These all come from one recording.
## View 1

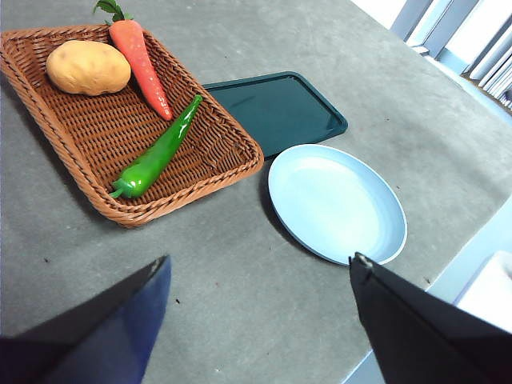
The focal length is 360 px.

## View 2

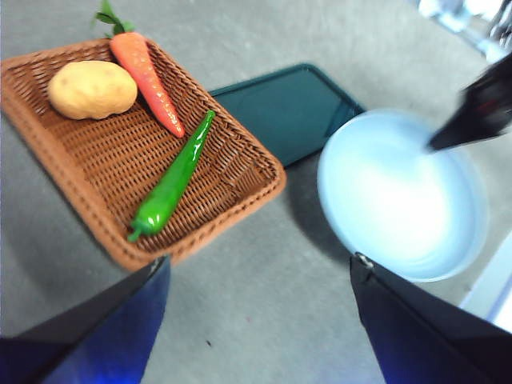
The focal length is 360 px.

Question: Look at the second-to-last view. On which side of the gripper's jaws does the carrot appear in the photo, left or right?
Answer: Left

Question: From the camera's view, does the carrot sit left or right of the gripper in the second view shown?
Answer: Left

